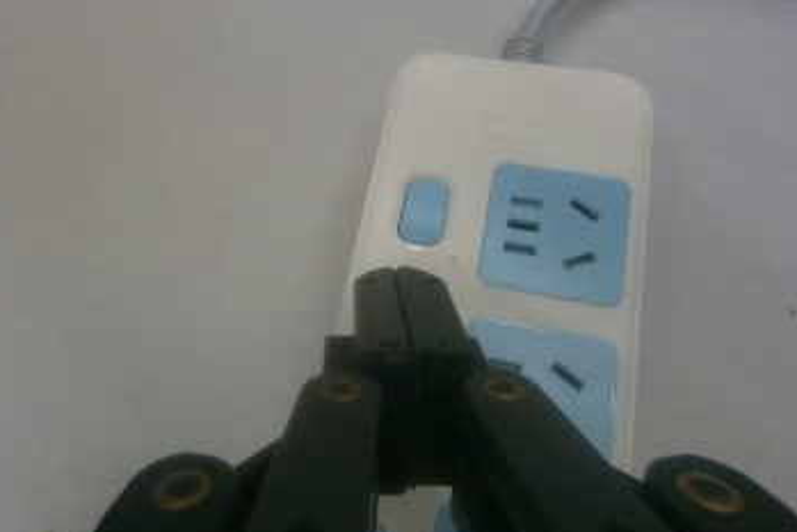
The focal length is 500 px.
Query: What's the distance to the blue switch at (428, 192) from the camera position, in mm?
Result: The camera is 130 millimetres from the blue switch at (428, 192).
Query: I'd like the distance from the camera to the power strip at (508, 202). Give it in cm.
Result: 12.7 centimetres or so.
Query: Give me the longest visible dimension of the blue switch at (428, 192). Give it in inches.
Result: Somewhere around 0.7 inches.
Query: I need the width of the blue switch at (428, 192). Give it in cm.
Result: It measures about 1.1 centimetres.
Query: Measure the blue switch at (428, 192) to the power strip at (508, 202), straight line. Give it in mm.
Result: About 20 millimetres, straight-line.
